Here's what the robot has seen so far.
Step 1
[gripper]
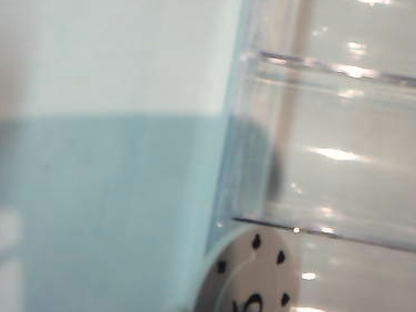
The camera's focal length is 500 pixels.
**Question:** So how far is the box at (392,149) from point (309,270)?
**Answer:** 40 millimetres

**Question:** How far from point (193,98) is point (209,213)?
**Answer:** 32 millimetres

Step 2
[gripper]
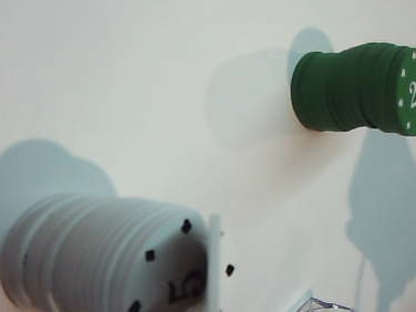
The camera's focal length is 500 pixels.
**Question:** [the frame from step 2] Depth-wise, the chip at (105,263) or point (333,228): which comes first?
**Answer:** The chip at (105,263)

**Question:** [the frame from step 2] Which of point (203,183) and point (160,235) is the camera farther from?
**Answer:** Point (203,183)

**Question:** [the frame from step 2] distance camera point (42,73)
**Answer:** 153 millimetres

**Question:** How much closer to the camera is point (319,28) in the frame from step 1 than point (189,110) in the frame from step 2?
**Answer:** 58 millimetres

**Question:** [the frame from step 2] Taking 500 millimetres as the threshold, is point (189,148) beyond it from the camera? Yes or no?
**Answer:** No

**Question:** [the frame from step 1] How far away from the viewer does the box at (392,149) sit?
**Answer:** 133 millimetres

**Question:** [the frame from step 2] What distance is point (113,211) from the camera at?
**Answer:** 136 millimetres

